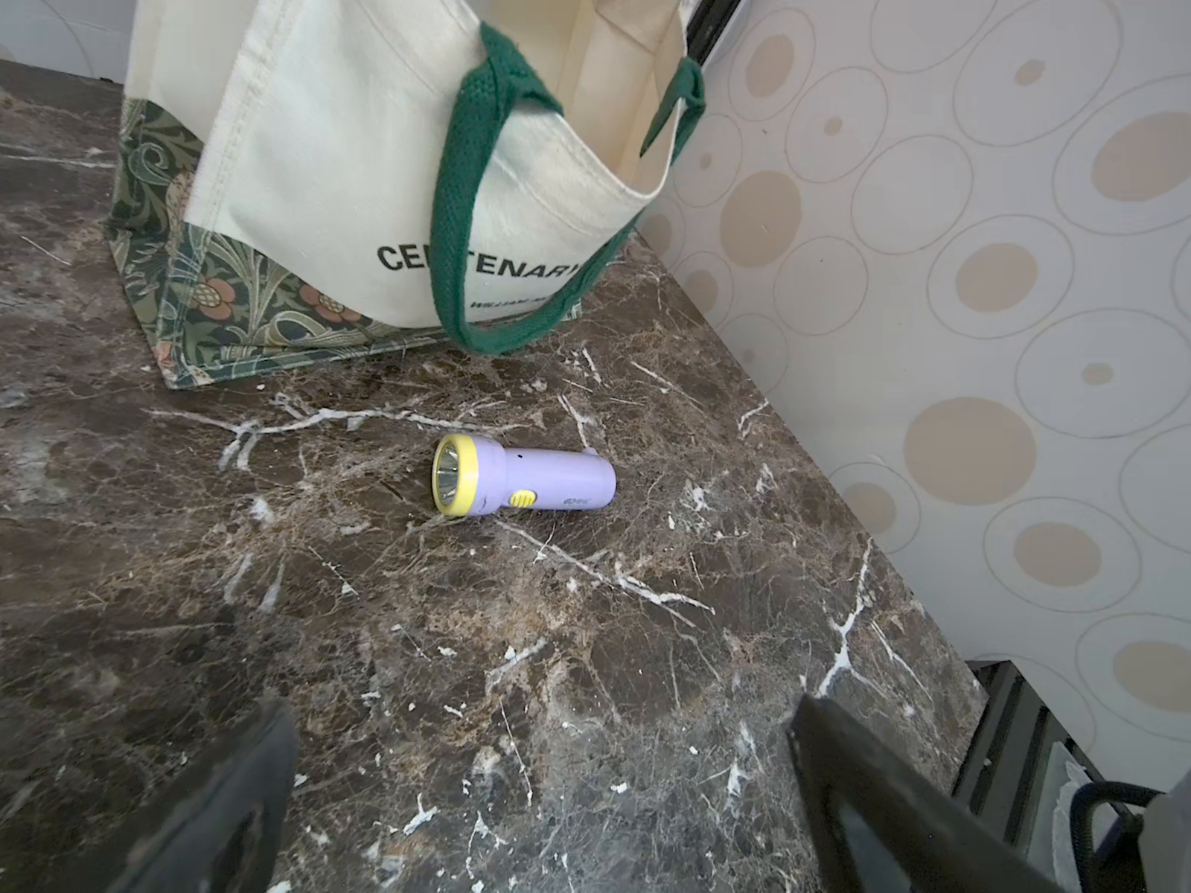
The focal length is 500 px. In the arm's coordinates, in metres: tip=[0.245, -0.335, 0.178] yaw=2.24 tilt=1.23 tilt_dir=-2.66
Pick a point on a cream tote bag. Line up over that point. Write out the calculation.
Cream tote bag: at (339, 154)
Spot straight below the gripper: (355, 826)
Error right in the image ≈ -0.086 m
Error up in the image ≈ 0.194 m
Image right, in the arm's axes = (cos(yaw), sin(yaw)) = (cos(2.24), sin(2.24)) = (-0.620, 0.784)
Image up, in the arm's axes = (-sin(yaw), cos(yaw)) = (-0.784, -0.620)
Move = error right * image right + error up * image up = -0.086 * (-0.620, 0.784) + 0.194 * (-0.784, -0.620) = (-0.099, -0.188) m
Target = tip + move = (0.245, -0.335) + (-0.099, -0.188) = (0.146, -0.523) m
Length of the move = sqrt((-0.099)^2 + (-0.188)^2) = 0.212 m
Lined up to begin with (within 0.02 m)? 0.212 >= 0.02, so no
